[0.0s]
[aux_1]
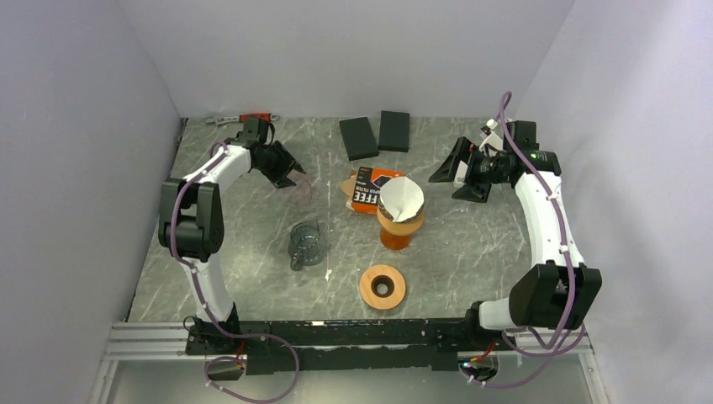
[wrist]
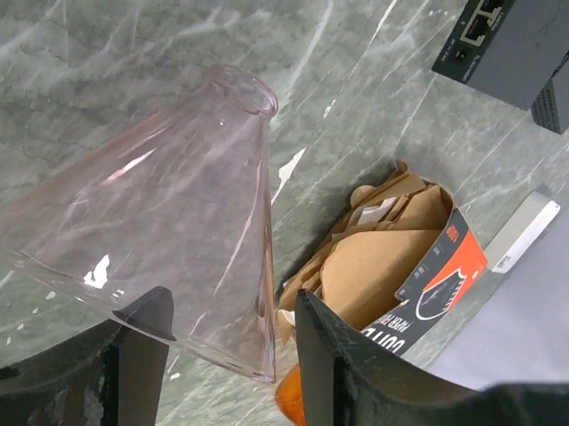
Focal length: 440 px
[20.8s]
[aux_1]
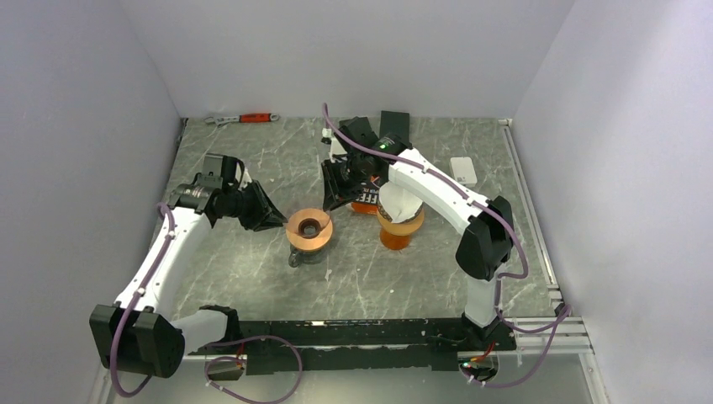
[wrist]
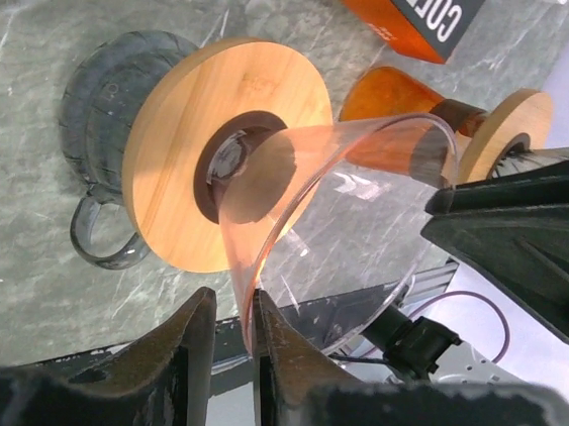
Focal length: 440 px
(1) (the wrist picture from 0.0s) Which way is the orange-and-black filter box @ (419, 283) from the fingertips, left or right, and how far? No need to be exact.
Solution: That's 121 mm right.
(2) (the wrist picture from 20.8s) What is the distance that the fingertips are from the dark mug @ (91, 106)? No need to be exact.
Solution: About 148 mm.
